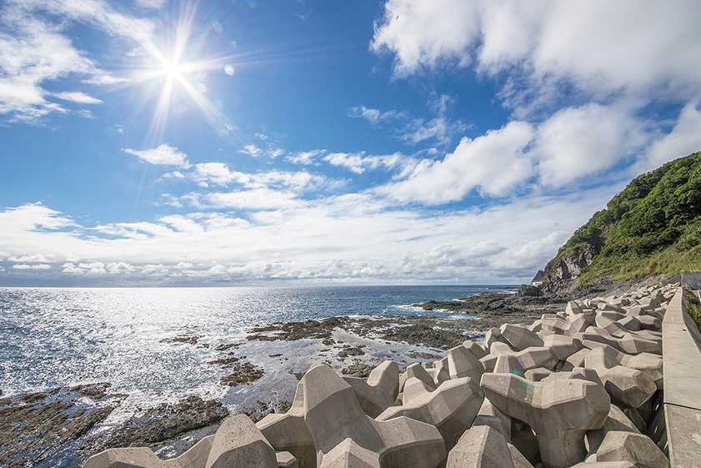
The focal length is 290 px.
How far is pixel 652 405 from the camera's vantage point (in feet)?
14.7

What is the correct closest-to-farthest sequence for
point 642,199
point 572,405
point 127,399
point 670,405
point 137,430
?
point 670,405 → point 572,405 → point 137,430 → point 127,399 → point 642,199

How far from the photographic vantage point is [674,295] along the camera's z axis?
13.0m

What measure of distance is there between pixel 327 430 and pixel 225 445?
113cm

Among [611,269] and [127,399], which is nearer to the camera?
[127,399]

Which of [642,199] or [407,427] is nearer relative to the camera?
[407,427]

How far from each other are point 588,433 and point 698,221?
46263mm

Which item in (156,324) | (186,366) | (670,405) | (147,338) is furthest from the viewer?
(156,324)

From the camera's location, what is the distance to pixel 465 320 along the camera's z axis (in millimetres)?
30271

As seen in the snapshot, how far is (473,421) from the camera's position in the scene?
157 inches

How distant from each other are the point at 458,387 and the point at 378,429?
1.43 m

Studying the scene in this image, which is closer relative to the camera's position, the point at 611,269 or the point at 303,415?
the point at 303,415

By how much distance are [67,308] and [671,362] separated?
290 ft

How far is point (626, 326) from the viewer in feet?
28.7

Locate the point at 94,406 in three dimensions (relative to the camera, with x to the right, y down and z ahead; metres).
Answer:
(-9.79, 6.59, 11.12)

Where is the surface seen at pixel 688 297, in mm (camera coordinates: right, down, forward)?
(14777, 2770, 12858)

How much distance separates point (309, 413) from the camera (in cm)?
367

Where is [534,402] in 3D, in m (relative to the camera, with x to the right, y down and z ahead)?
(2.48, 2.27, 3.98)

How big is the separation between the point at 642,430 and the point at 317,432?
14.5 feet

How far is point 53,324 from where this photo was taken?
119 feet

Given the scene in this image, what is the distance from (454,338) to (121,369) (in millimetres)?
20436

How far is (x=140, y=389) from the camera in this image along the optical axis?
509 inches

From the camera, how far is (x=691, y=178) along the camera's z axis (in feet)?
123
